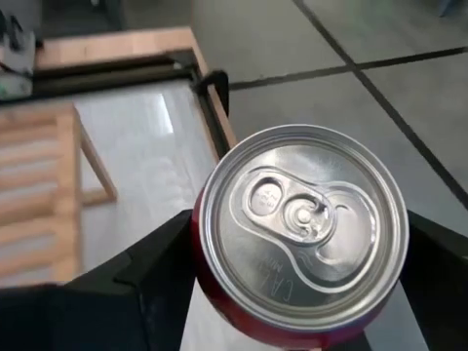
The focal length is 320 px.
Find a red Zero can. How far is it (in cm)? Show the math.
Pixel: (300, 223)
Endpoints: (205, 188), (393, 285)
Apparent size = sqrt((393 - 205)**2 + (285 - 188)**2) = 212 px
True size ~ 5.6 cm
Distance from the camera = focal length * true size / apparent size = 320 * 5.6 / 212 = 8.5 cm
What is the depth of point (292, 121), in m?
1.775
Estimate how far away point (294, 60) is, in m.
2.120
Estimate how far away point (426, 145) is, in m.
1.870
